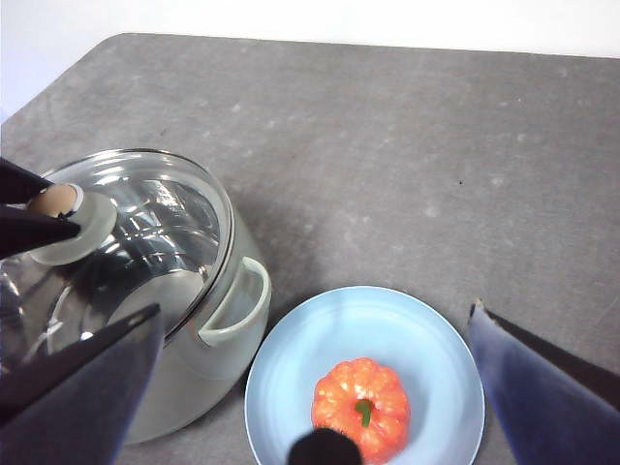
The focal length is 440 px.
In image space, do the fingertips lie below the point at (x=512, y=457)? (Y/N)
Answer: N.
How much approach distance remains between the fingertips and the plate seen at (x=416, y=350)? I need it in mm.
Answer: 219 millimetres.
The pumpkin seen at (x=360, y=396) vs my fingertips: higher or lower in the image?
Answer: Lower.
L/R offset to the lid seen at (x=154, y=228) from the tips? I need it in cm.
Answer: Left: 17.0 centimetres.
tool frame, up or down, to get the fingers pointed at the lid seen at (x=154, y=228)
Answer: Down.
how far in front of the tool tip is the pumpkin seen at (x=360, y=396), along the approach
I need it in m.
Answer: 0.148 metres.
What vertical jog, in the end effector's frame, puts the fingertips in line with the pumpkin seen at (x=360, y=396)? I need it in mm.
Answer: Down: 165 millimetres.
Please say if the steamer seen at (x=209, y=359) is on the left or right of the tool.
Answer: Left.
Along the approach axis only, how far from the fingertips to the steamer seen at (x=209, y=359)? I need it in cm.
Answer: 16.4 centimetres.
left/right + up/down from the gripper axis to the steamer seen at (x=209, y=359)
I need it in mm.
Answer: Left: 83 millimetres / down: 142 millimetres.
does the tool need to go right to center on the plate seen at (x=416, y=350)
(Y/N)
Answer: Y.
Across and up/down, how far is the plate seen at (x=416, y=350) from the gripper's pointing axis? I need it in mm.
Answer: Right: 91 millimetres / down: 175 millimetres.
